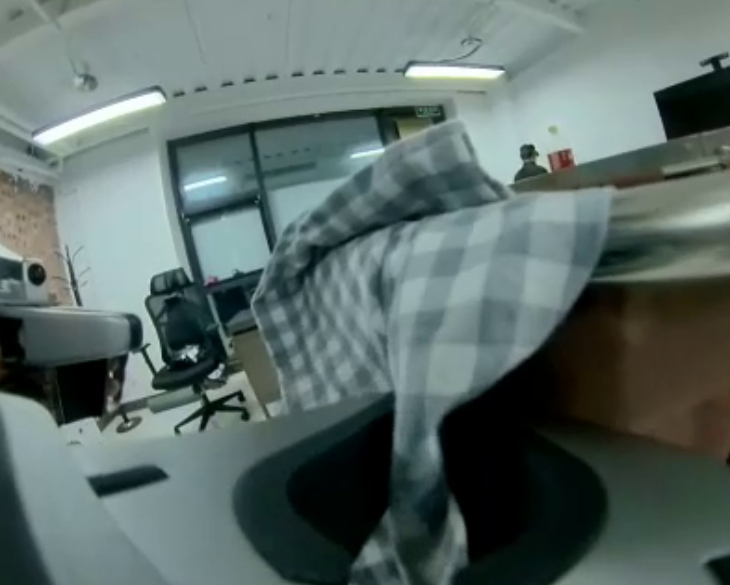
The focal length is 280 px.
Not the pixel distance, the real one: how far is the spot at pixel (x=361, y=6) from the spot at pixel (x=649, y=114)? 9 feet.
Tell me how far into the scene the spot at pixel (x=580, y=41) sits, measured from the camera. 6 feet.
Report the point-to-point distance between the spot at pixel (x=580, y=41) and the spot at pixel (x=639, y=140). 4 feet.
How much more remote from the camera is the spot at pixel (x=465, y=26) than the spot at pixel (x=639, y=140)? 1 foot.
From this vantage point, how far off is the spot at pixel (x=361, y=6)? 5 feet.
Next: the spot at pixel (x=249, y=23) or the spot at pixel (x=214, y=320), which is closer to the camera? The spot at pixel (x=249, y=23).
